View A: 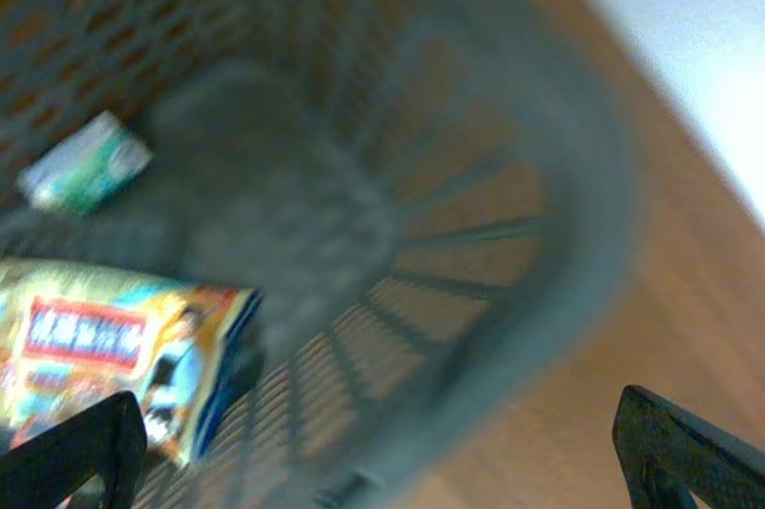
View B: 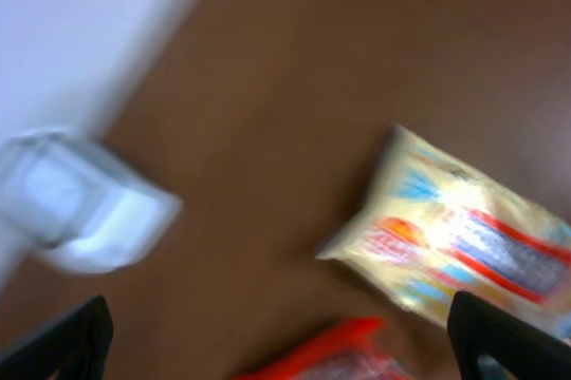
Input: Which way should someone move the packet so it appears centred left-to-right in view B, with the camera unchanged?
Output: left
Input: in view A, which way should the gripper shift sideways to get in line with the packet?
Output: left
